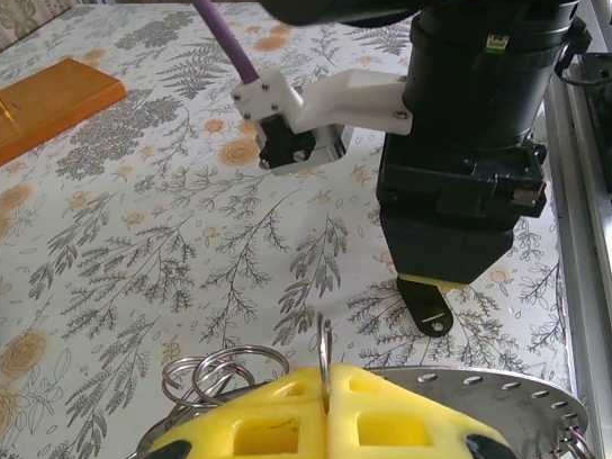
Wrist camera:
Operator: Find the distance between the spot at (x=136, y=177) and the spot at (x=398, y=41). In m, please. Leave out the unit.
Robot: 0.331
Operator: More than 0.2 metres between the camera and the spot at (x=246, y=186)? Write 1 for yes and 0 for no.
Robot: 1
Operator: Find the distance between the spot at (x=398, y=41) and the camera. In m, please. Leave out the unit.
Robot: 0.504
